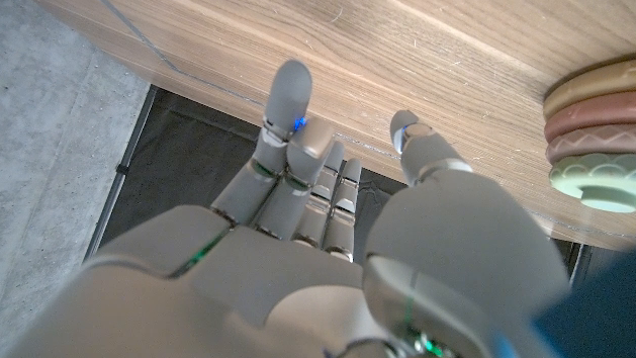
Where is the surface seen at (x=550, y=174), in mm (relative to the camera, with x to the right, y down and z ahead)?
(184, -3, 174)

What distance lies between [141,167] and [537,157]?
0.965 metres

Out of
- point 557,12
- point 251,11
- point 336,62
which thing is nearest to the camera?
point 557,12

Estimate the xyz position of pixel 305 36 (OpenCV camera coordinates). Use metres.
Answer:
(-0.012, -0.134, 0.235)

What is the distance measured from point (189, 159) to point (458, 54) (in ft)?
2.508

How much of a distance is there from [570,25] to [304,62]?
22.8 centimetres

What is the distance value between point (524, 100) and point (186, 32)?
0.406m

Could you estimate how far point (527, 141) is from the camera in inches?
10.40

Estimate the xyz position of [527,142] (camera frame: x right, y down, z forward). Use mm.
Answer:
(251, -41, 266)

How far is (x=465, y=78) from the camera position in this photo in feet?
0.678

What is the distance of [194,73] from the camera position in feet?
1.543

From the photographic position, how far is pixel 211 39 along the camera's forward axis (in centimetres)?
31.4

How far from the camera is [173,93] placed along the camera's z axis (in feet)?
2.436

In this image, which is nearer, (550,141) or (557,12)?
(557,12)

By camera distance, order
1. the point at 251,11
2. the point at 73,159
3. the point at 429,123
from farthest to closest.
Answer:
the point at 73,159 > the point at 429,123 > the point at 251,11

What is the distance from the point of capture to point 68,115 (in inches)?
21.55

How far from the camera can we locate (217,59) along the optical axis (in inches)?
14.50

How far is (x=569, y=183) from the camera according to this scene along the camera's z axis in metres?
0.162

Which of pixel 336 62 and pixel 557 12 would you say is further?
pixel 336 62

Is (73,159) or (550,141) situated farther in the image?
(73,159)

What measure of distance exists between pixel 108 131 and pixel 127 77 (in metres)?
0.154

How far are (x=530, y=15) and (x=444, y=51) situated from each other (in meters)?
0.055

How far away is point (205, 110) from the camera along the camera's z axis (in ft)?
2.435
